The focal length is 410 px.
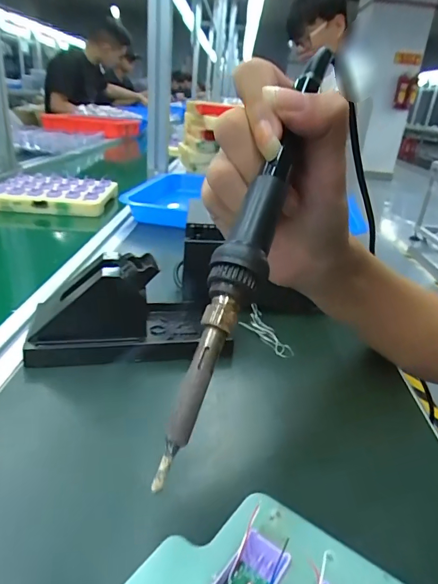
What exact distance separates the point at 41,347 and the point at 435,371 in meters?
0.323

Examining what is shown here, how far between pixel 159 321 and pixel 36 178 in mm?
560

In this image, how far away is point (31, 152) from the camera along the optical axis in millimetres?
1138

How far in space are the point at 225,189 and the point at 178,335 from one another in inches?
7.17

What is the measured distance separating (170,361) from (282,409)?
10.8 centimetres

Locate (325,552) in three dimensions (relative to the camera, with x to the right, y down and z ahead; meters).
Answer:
(0.044, 0.107, 0.170)

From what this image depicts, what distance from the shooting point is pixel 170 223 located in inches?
25.35

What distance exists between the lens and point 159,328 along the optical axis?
35.9cm

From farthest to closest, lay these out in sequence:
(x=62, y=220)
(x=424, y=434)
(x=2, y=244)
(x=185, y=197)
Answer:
(x=2, y=244), (x=185, y=197), (x=62, y=220), (x=424, y=434)

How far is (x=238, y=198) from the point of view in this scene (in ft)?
0.656

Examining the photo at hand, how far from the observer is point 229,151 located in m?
0.189

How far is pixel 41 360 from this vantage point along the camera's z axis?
304 millimetres

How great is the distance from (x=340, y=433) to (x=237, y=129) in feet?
0.830

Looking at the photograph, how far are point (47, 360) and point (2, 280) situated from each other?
907 millimetres

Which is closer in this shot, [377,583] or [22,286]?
[377,583]

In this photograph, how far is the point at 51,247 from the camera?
1.040 meters

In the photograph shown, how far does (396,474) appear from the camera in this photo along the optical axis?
0.280 metres

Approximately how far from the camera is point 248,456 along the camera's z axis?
0.340 metres

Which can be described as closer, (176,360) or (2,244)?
(176,360)

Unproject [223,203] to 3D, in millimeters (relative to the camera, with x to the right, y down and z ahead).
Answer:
(2, -43, 201)

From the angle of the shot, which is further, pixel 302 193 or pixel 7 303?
pixel 7 303

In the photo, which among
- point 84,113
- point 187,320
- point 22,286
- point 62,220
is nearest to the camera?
point 187,320

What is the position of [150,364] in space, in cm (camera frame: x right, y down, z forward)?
(-5.4, 5.8, 32.7)
